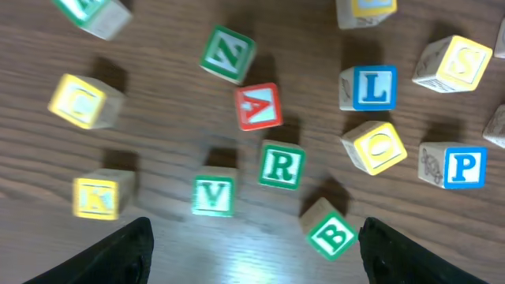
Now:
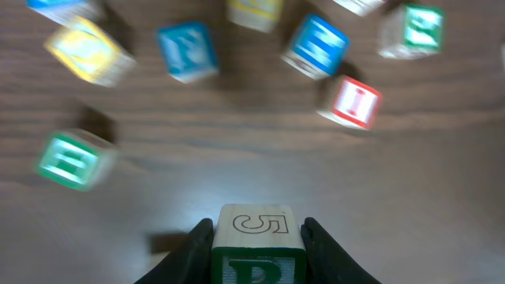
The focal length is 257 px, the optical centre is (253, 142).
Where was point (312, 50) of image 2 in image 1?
out of view
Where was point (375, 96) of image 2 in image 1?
out of view
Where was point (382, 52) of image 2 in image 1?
out of view
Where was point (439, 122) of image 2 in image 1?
out of view
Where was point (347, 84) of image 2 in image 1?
out of view
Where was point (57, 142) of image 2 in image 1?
[330, 218]
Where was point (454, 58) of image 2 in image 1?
out of view
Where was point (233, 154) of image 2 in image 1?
[440, 250]
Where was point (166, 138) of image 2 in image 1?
[388, 221]
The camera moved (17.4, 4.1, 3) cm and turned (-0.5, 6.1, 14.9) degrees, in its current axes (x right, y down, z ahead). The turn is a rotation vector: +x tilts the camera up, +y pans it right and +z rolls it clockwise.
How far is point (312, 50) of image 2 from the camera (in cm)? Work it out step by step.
Match in image 1: out of view, so can't triangulate
Estimated depth ≈ 17.8 cm
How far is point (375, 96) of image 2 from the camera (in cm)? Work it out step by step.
Match in image 1: out of view, so can't triangulate
Estimated depth ≈ 18.9 cm
